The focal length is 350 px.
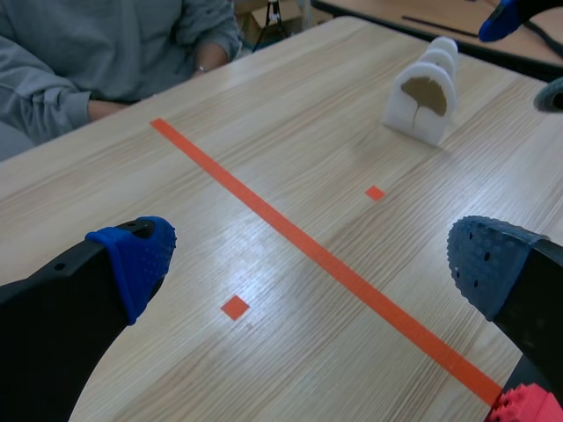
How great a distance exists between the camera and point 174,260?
0.362m

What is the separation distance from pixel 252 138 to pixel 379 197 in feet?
0.652

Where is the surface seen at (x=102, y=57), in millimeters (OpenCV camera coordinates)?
(-365, -322, 685)

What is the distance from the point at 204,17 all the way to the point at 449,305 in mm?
778

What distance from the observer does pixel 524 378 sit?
281mm

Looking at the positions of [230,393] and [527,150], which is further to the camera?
[527,150]

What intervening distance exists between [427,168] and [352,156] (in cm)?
9.8

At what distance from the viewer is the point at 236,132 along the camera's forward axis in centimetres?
50.5

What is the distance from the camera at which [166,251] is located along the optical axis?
106 millimetres

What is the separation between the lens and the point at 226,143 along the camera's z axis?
1.600 ft

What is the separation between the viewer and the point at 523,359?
291 millimetres

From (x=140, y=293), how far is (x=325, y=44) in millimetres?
710

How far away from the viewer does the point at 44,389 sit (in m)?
0.067

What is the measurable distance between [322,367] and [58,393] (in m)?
0.251

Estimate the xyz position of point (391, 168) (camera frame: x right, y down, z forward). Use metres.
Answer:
(0.140, -0.065, 0.451)

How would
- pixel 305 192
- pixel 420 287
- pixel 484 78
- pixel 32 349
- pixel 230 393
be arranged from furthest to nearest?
pixel 484 78, pixel 305 192, pixel 420 287, pixel 230 393, pixel 32 349

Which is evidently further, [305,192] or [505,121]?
[505,121]

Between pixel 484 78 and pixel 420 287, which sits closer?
pixel 420 287

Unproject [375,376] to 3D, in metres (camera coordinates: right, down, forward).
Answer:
(0.075, 0.132, 0.285)

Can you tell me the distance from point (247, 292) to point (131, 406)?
133mm

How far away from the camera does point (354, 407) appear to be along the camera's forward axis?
0.887 ft

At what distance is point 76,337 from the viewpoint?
74 mm

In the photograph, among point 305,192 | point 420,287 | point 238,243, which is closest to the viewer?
point 420,287
